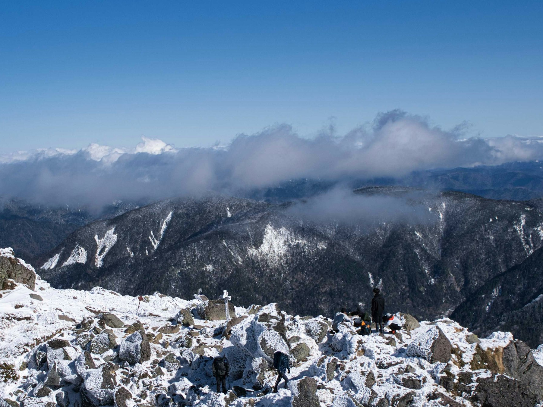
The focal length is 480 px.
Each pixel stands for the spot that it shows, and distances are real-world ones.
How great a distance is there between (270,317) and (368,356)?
765 centimetres

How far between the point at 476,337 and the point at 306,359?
9.29 metres

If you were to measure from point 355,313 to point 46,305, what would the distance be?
21.3 metres

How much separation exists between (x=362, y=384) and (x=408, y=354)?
380cm

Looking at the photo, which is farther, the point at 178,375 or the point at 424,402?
the point at 178,375

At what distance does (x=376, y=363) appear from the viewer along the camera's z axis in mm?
23470

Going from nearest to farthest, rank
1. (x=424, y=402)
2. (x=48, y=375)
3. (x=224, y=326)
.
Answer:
(x=424, y=402)
(x=48, y=375)
(x=224, y=326)

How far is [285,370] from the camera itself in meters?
22.7

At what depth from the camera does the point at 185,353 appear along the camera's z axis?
27022mm

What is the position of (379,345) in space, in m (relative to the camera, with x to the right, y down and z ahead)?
(5.68, 7.74, 24.93)

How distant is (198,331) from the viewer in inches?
1189

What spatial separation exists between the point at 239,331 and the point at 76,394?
9452 millimetres

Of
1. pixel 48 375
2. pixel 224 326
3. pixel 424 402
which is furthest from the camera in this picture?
pixel 224 326

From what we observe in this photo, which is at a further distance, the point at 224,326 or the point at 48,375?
the point at 224,326

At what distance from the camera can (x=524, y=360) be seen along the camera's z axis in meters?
23.9

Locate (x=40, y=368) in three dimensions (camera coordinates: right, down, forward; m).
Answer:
(-13.14, 9.54, 25.98)

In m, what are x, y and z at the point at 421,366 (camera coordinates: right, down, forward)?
(7.31, 8.17, 23.03)

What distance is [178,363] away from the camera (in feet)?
88.4

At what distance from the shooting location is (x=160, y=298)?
125 feet

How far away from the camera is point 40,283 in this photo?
37.6 metres

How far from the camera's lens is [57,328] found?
29.5 metres

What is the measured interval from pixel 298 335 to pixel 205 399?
6366 mm
